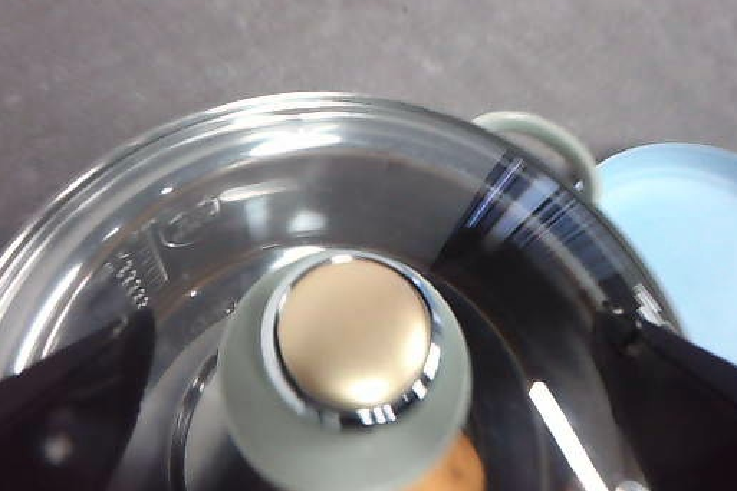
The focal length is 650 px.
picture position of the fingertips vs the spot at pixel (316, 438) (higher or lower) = Higher
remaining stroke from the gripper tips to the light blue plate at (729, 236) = 26.9 cm
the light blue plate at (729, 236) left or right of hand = Right
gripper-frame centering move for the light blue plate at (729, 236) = Right 22.5 cm; down 10.0 cm
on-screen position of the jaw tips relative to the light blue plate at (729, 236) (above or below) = Below
